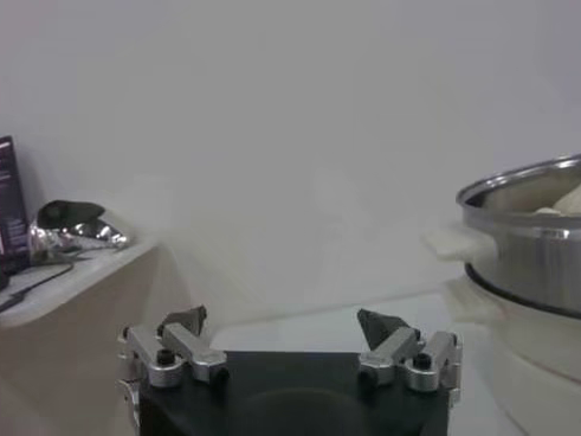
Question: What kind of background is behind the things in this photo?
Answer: They are in front of a plain, pale wall indoors.

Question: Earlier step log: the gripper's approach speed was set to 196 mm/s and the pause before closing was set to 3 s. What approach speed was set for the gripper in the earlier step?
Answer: 196 mm/s

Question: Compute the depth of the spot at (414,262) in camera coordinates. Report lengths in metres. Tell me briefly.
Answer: The spot at (414,262) appears at a camera distance of 0.703 m.

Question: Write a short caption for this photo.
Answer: Robot gripper near a metal and cream pot

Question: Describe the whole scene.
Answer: A dark robot gripper with silver, jointed fingers reaches in from the bottom of the view, facing a pale wall. On the right is a round pot with a shiny metal upper part and a cream lower part. On the left, a white ledge holds a crumpled silver and black item, a dark cable and part of a dark screen.

